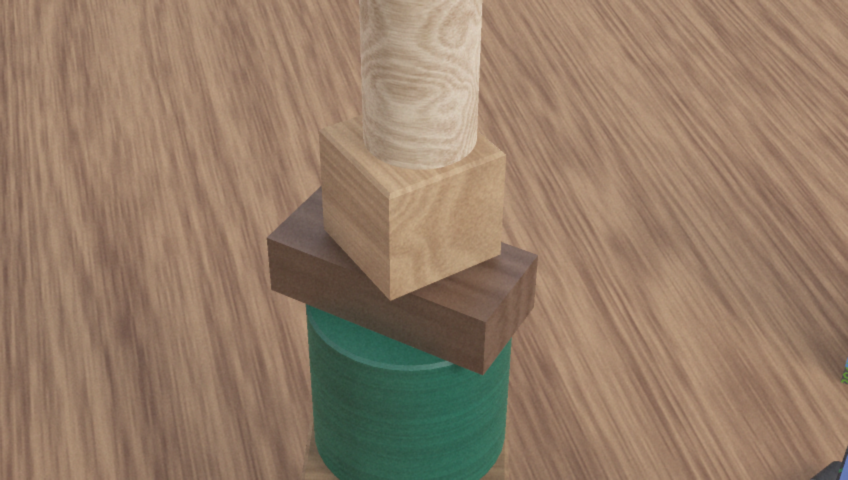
(1) what depth is the block at 410,210 at
Answer in millimeters.
Solution: 310 millimeters.
(2) How much distance lies between the block at 410,210 and the spot at 842,158, point to point in millimeters?
Solution: 355 millimeters.
(3) How far apart, point to point, are the spot at 287,207 and the spot at 146,362 in millimeters?
Solution: 107 millimeters.
(4) For this image, determine the depth of the spot at 319,330. Answer in millimeters.
Solution: 345 millimeters.
(5) Compared with the spot at 146,362, is the spot at 502,383 farther from the camera? Answer yes or no.
Solution: No.
(6) If I'm looking through this camera, how far away is the spot at 32,117 in millimeters?
Solution: 625 millimeters.
